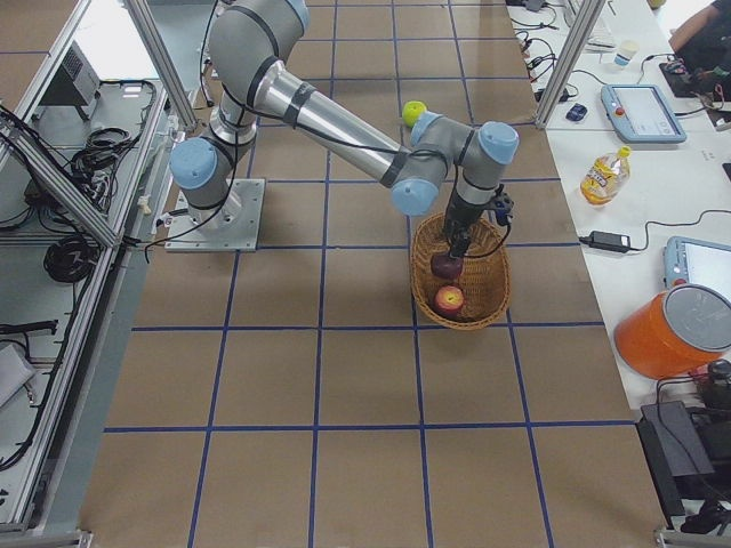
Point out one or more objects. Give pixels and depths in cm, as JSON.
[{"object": "black cable bundle", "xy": [72, 258], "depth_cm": 198.5}, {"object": "grey control box", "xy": [75, 82], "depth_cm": 220.0}, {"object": "dark blue pouch", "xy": [578, 112], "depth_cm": 151.9}, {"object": "white paper cup", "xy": [628, 49], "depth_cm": 163.8}, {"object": "orange bucket with lid", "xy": [679, 332], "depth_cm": 91.7}, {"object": "black box near corner", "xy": [687, 451], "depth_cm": 90.3}]
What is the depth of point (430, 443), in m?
0.927
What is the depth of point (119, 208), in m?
2.069
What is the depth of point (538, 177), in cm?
129.8
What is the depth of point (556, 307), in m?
1.082
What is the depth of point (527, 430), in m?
0.936
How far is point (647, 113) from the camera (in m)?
1.519
